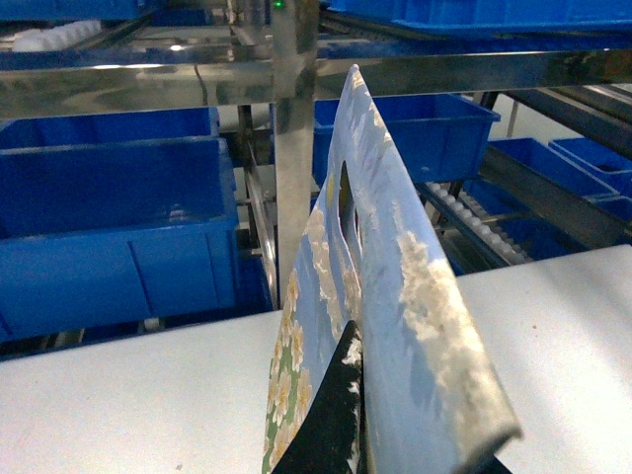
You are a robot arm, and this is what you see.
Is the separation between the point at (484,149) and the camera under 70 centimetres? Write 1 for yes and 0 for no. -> 0
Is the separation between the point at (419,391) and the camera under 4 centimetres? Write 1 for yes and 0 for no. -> 0
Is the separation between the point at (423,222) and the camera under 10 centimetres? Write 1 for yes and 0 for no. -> 1
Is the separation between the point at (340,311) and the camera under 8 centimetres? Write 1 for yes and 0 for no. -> 0
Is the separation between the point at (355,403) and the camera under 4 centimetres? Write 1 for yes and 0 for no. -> 0
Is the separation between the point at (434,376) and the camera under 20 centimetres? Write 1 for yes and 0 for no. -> 1
